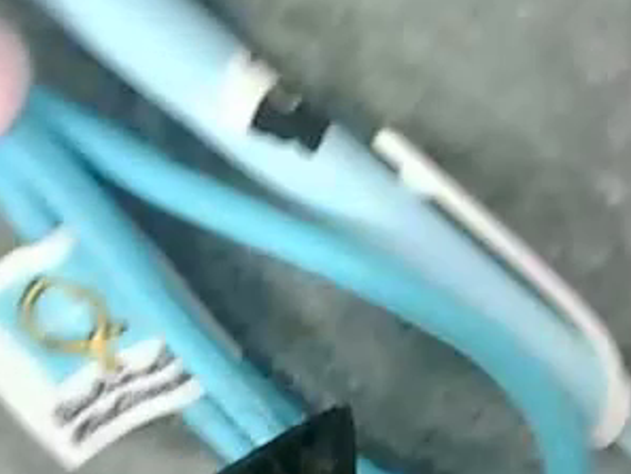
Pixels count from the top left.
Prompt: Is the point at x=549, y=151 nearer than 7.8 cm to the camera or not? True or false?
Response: False.

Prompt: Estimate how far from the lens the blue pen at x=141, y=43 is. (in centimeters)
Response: The blue pen at x=141, y=43 sits about 11.5 cm away.

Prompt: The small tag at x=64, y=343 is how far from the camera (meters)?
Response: It's about 0.128 m away.

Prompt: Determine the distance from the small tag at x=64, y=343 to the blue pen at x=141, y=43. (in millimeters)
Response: Roughly 40 mm.

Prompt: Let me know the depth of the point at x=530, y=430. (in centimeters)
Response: It's about 13.4 cm away.

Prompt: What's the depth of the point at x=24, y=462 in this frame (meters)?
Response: The depth is 0.143 m.

